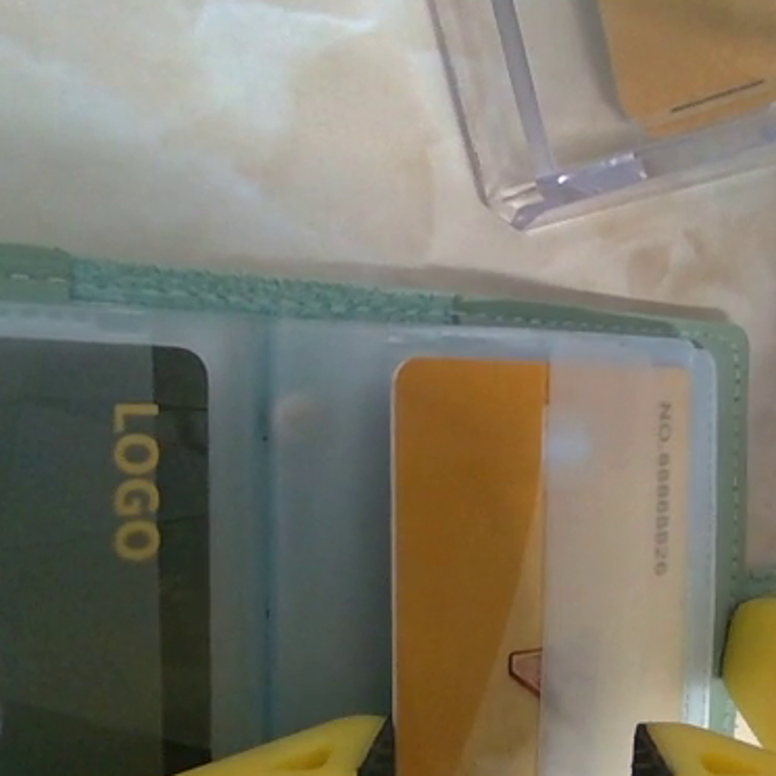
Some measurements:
Operator: When passing the orange card at <464, 558> over to the black card at <46, 558>, does the object travel rightward in the photo?
Robot: no
Operator: Shifting my gaze from the black card at <46, 558> to the orange card at <464, 558> in this shot, do my eyes move left or right?
Robot: right
